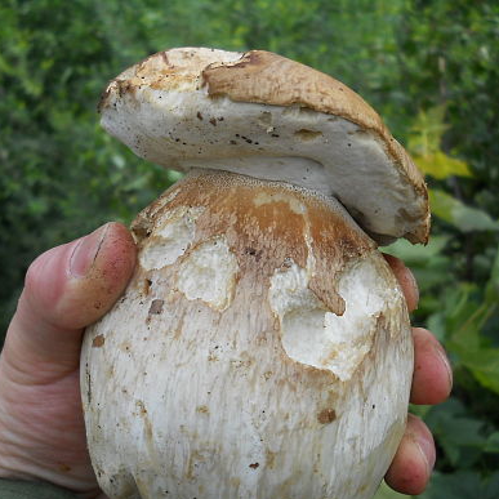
- What's the physical length of the brown mushroom cap at (270, 130)? Use a full sentence.
- At its longest, the brown mushroom cap at (270, 130) measures roughly 113 millimeters.
